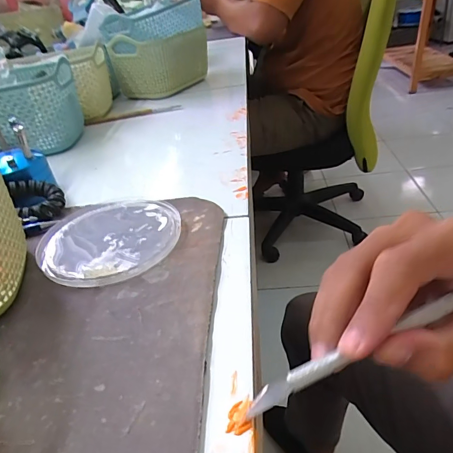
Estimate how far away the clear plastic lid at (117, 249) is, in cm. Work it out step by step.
Edge pixels: (35, 256), (180, 233)
True size ≈ 11.0 cm
Apparent size = √((180 − 35)² + (256 − 233)²) = 147 px
Focal length ≈ 380 px
Depth = focal length × true size / apparent size = 380 × 11.0 / 147 = 28.4 cm
